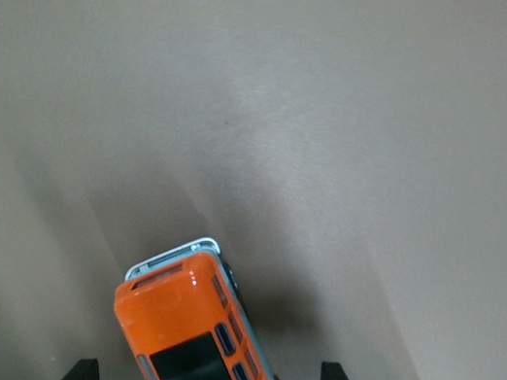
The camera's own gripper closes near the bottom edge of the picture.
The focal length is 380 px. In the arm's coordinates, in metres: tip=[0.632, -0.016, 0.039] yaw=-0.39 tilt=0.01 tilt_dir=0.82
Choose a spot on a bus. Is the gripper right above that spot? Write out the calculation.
Bus: pixel (186, 329)
Where the gripper would land: (213, 371)
Gap right in the picture ≈ -0.009 m
Gap up in the picture ≈ 0.024 m
Picture right, in the arm's axes = (cos(yaw), sin(yaw)) = (cos(-0.39), sin(-0.39)) = (0.925, -0.380)
Picture up, in the arm's axes = (-sin(yaw), cos(yaw)) = (0.380, 0.925)
Move = gap right × picture right + gap up × picture up = -0.009 × (0.925, -0.380) + 0.024 × (0.380, 0.925) = (0.001, 0.026) m
New position = tip + move = (0.632, -0.016) + (0.001, 0.026) = (0.633, 0.010) m
Distance to move = √(0.001² + 0.026²) = 0.026 m
Lined up (within 0.02 m)? 0.026 ≥ 0.02, so no
